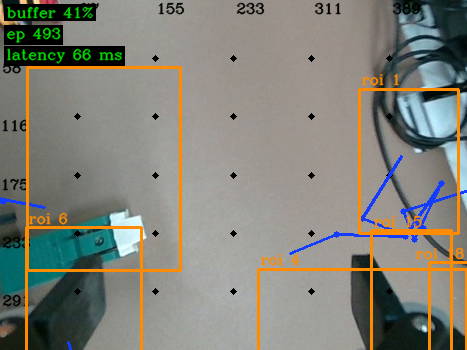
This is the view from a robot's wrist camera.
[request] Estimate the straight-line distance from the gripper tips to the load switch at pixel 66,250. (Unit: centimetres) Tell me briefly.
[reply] About 28.9 centimetres straight-line.
